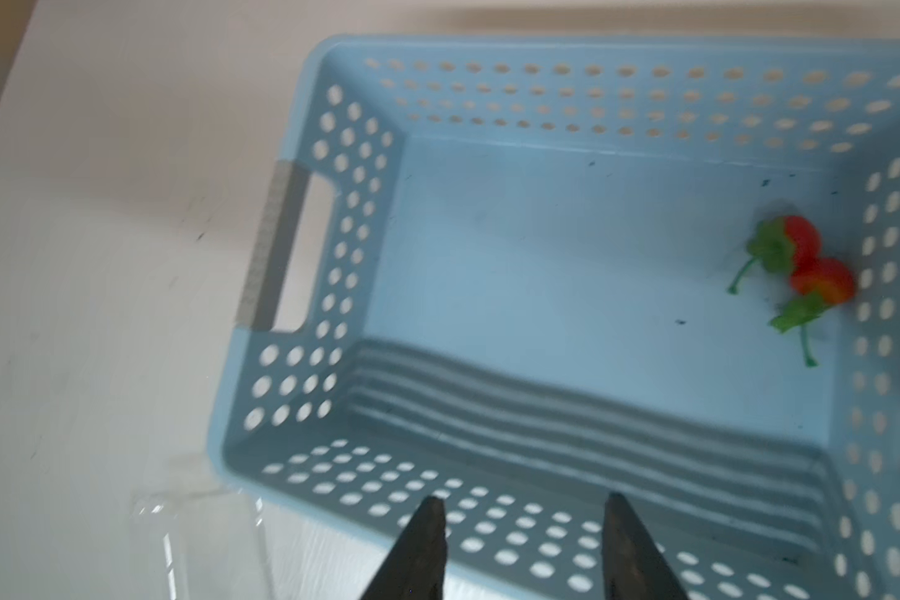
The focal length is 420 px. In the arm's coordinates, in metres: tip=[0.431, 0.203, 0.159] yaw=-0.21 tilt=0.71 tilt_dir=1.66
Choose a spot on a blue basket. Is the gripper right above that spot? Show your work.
Blue basket: pixel (619, 93)
Going straight down, the gripper lands at: (572, 441)
Error right in the picture ≈ 0.032 m
Error up in the picture ≈ 0.163 m
Picture right, in the arm's axes = (cos(yaw), sin(yaw)) = (cos(-0.21), sin(-0.21)) = (0.978, -0.208)
Picture up, in the arm's axes = (-sin(yaw), cos(yaw)) = (0.208, 0.978)
Move = error right × picture right + error up × picture up = 0.032 × (0.978, -0.208) + 0.163 × (0.208, 0.978) = (0.065, 0.153) m
Target = tip + move = (0.431, 0.203) + (0.065, 0.153) = (0.496, 0.356) m
Distance to move = √(0.065² + 0.153²) = 0.166 m
Lined up (within 0.02 m)? 0.166 ≥ 0.02, so no
